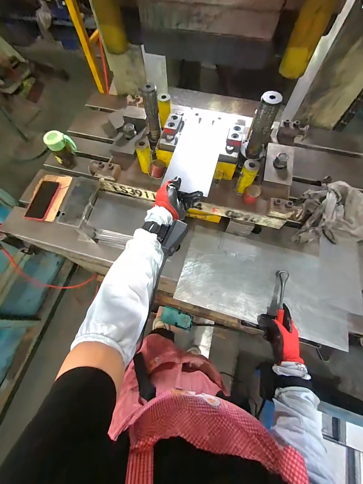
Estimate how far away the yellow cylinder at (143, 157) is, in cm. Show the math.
Edges: (139, 140), (148, 173)
Real size ≈ 10.2 cm
Apparent size = √((148 - 139)² + (173 - 140)²) = 34 px
Focal length ≈ 200 px
Depth = focal length · real size / apparent size = 200 · 10.2 / 34 = 60.0 cm
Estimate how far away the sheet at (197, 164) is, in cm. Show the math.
Edges: (205, 124), (183, 191)
Real size ≈ 19.1 cm
Apparent size = √((205 - 183)² + (191 - 124)²) = 71 px
Depth = focal length · real size / apparent size = 200 · 19.1 / 71 = 53.8 cm
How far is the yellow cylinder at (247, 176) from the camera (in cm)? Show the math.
Edges: (254, 159), (240, 194)
Real size ≈ 10.5 cm
Apparent size = √((254 - 240)² + (194 - 159)²) = 38 px
Depth = focal length · real size / apparent size = 200 · 10.5 / 38 = 55.3 cm
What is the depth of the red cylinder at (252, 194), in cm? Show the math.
Edges: (252, 184), (252, 204)
Real size ≈ 5.5 cm
Apparent size = 204 - 184 = 20 px
Depth = focal length · real size / apparent size = 200 · 5.5 / 20 = 55.0 cm
